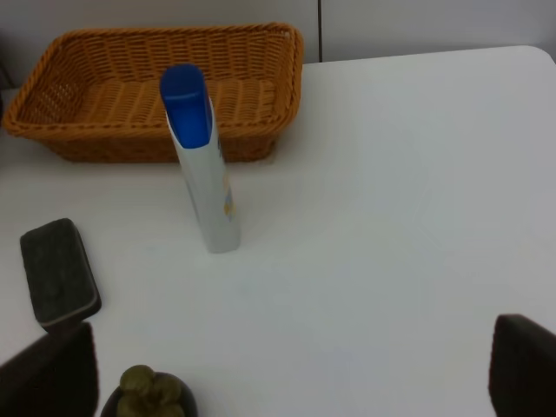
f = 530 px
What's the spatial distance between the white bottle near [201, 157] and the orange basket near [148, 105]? 27.4cm.
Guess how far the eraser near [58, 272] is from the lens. 44.3cm.
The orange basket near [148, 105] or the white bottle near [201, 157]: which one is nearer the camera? The white bottle.
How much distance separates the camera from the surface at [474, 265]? 44.3cm.
